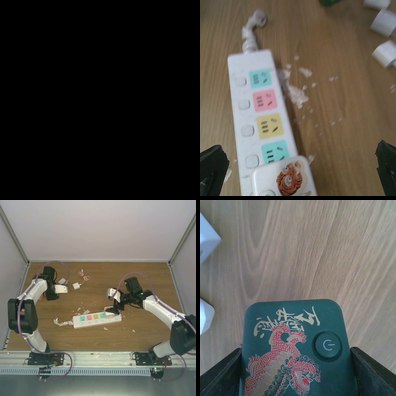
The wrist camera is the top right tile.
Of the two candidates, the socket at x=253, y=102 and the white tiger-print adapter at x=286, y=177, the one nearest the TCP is the white tiger-print adapter.
